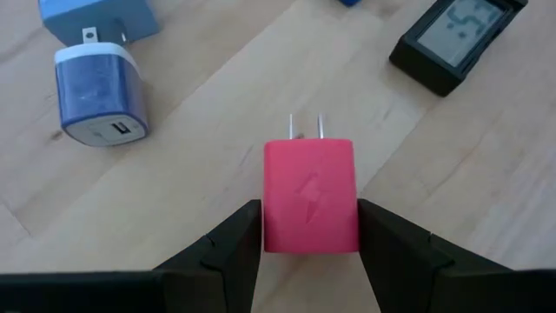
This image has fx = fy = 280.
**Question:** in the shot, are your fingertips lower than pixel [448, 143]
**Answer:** yes

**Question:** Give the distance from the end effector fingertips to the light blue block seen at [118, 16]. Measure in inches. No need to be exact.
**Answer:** 5 inches

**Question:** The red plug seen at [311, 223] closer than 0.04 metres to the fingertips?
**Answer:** yes

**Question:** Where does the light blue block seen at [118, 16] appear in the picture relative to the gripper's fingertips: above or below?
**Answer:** above

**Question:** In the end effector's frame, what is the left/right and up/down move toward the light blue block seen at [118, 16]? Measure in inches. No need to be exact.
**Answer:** left by 4 inches; up by 3 inches

